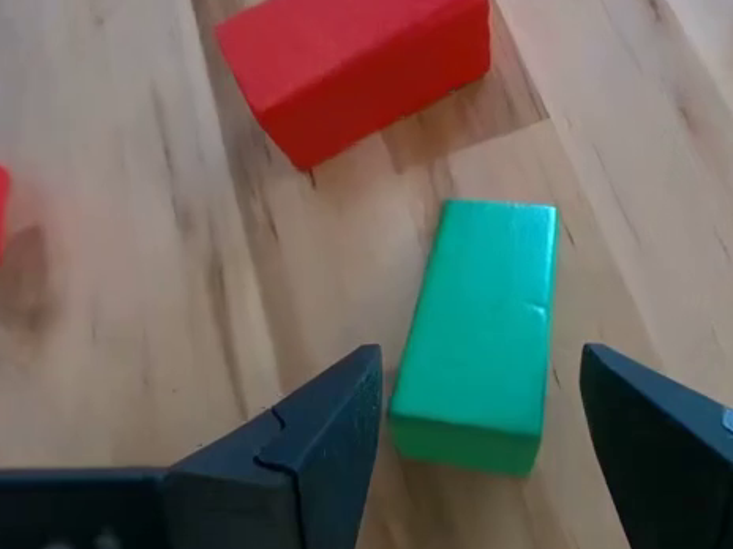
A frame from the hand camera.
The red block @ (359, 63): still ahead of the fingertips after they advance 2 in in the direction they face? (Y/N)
N
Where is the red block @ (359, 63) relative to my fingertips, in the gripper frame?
left: 1.1 in, then up: 2.4 in, then forward: 1.3 in
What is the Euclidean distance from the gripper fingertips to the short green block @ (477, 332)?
0.3 in
